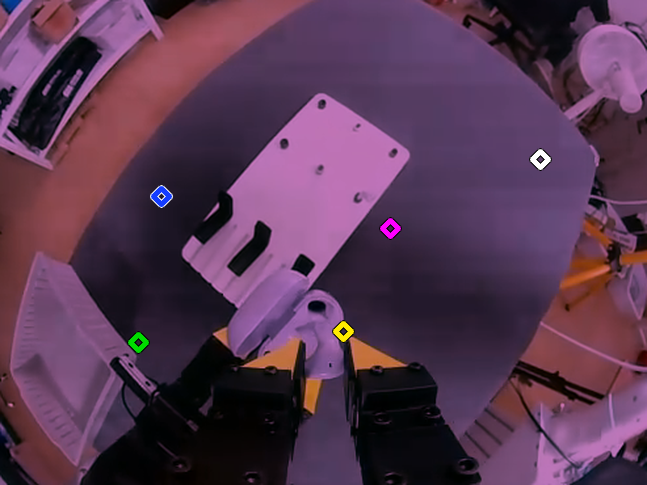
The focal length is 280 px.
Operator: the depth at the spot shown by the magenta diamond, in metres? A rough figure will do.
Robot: The distance between the lens and the spot shown by the magenta diamond is 0.35m.
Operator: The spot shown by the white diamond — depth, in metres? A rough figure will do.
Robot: The scene depth at the spot shown by the white diamond is 0.37m.
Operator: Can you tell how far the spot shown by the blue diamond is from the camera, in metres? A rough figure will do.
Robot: The picture puts the spot shown by the blue diamond at a depth of 0.35m.
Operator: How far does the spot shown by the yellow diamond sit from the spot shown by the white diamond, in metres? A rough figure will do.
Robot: The 3D distance between the spot shown by the white diamond and the spot shown by the yellow diamond comes to 0.44m.
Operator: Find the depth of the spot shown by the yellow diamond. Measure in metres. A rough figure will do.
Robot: From the viewpoint of this photo, the spot shown by the yellow diamond is 0.33m away.
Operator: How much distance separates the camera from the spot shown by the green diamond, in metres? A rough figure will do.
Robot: The spot shown by the green diamond has a depth from the camera of 0.33m.
